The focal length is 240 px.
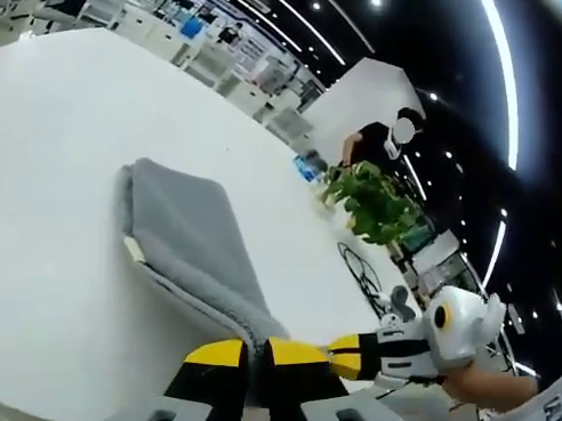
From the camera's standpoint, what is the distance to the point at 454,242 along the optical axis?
15.518 ft

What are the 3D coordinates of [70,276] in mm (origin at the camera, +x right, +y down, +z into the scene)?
(-182, 54, 144)

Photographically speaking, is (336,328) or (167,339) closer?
(167,339)

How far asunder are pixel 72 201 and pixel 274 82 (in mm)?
3682

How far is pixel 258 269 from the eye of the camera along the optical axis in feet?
1.22

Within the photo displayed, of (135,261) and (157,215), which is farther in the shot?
(157,215)

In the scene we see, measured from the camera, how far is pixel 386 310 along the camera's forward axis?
735 millimetres

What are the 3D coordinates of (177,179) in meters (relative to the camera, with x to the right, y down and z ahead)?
(-0.157, -0.049, 0.345)

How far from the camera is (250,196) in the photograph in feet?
1.74

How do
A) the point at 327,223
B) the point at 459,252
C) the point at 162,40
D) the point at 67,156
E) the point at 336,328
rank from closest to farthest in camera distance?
1. the point at 67,156
2. the point at 336,328
3. the point at 327,223
4. the point at 162,40
5. the point at 459,252

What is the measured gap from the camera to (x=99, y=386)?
0.348ft

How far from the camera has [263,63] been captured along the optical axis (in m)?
3.34

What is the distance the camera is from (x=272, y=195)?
0.64 m

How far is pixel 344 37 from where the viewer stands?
11.907 ft

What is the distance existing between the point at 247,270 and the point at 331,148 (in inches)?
121.47

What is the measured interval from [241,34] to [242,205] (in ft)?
20.09

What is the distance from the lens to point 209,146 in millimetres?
547

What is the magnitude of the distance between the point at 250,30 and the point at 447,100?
4656mm

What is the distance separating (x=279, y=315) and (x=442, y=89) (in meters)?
3.92

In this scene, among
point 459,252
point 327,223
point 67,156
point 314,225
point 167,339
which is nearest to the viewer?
point 167,339

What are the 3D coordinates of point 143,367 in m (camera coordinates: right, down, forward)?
(-0.114, 0.131, 0.146)

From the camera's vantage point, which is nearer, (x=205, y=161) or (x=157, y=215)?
(x=157, y=215)

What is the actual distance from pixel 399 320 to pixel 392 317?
2.5 cm
